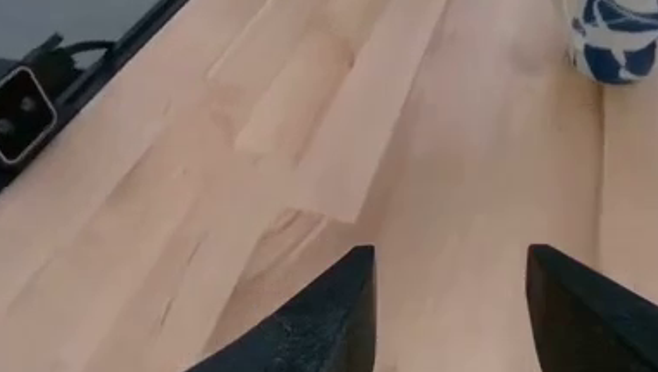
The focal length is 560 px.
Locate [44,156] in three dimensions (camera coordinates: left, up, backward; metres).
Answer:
(0.167, 0.018, -0.356)

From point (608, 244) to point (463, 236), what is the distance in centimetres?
8.6

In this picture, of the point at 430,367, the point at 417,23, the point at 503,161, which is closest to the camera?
the point at 430,367

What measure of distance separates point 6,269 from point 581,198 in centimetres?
32.1

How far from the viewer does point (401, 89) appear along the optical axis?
15.57 inches

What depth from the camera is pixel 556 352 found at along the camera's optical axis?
0.086 metres

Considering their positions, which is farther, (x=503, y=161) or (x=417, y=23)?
(x=417, y=23)

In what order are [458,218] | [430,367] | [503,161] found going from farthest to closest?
[503,161], [458,218], [430,367]

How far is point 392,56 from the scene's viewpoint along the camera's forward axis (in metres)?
0.420

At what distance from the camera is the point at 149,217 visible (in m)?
0.326

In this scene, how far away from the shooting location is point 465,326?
0.280m

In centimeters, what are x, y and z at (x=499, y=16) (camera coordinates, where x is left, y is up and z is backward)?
(-14.5, 14.4, -45.6)

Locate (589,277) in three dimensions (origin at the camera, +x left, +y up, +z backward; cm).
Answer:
(-4.1, -1.5, -8.4)

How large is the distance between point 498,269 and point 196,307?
0.159 meters

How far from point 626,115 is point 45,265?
377 millimetres

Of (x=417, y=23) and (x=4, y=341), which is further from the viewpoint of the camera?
(x=417, y=23)

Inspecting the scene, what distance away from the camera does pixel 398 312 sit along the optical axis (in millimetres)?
286

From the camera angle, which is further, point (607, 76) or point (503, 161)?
point (607, 76)

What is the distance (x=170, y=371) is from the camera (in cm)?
27.1

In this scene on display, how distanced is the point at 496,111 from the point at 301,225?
0.163 m

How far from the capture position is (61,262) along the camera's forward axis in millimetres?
308

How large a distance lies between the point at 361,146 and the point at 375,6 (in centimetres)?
16.2

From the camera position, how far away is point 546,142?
362mm
